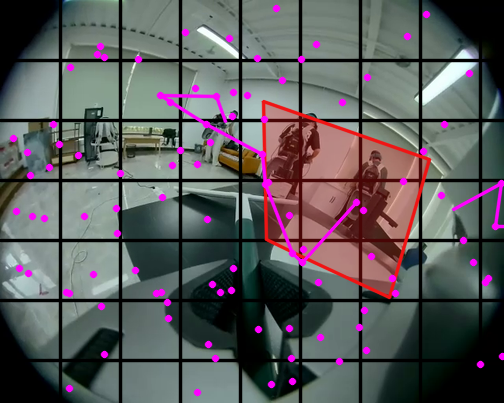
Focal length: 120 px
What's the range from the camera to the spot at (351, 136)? The camera is 2.02 m from the spot at (351, 136).
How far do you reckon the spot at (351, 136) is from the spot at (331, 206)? I get 1.68 m.
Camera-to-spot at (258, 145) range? Estimated at 3.23 m.
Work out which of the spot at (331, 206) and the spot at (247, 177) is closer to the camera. The spot at (331, 206) is closer.
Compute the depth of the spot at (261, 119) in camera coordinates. Close to 2.98 m.
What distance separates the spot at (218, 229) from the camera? Estimated at 0.18 m.
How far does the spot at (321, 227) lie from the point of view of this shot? I'd estimate 0.32 m.
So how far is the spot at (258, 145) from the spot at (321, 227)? About 3.36 m, straight-line.
